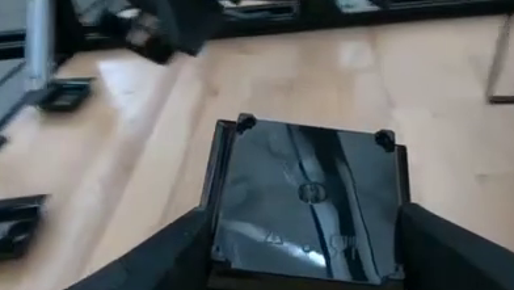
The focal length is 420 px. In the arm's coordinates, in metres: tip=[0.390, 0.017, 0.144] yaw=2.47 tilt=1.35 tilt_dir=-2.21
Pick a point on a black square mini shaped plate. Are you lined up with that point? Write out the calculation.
Black square mini shaped plate: pixel (306, 202)
Spot straight below the gripper: (299, 222)
Error right in the image ≈ 0.002 m
Error up in the image ≈ 0.004 m
Image right, in the arm's axes = (cos(yaw), sin(yaw)) = (cos(2.47), sin(2.47)) = (-0.783, 0.622)
Image up, in the arm's axes = (-sin(yaw), cos(yaw)) = (-0.622, -0.783)
Move = error right * image right + error up * image up = 0.002 * (-0.783, 0.622) + 0.004 * (-0.622, -0.783) = (-0.004, -0.002) m
Target = tip + move = (0.390, 0.017) + (-0.004, -0.002) = (0.386, 0.015) m
Length of the move = sqrt((-0.004)^2 + (-0.002)^2) = 0.004 m
Lined up (within 0.02 m)? 0.004 < 0.02, so yes
